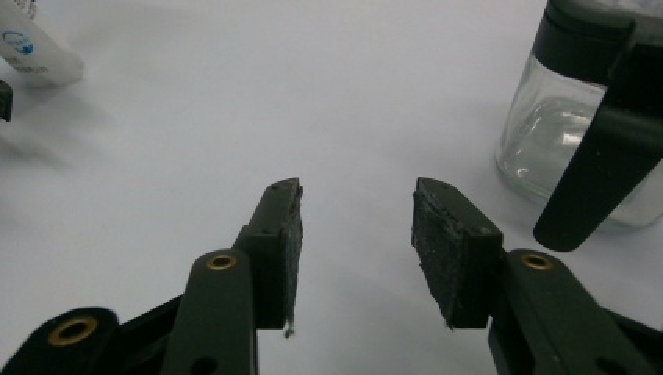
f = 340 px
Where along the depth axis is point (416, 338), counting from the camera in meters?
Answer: 0.135 m
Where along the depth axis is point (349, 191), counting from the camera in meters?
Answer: 0.182 m
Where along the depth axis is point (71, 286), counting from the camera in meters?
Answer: 0.173 m
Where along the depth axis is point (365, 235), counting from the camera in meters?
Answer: 0.166 m
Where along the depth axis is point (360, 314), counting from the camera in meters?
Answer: 0.144 m
